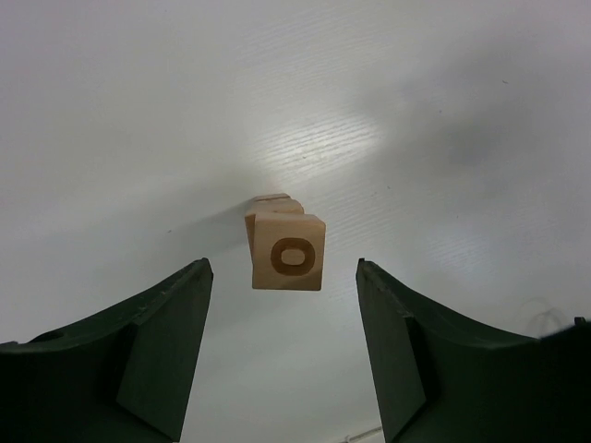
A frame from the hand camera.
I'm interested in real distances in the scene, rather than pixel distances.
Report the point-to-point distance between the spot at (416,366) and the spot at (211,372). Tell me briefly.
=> That's roughly 33.9 cm.
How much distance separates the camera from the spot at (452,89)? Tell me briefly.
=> The spot at (452,89) sits about 35.9 cm away.
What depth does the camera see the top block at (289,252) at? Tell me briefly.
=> Close to 15.0 cm.
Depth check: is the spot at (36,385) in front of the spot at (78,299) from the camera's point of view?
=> yes
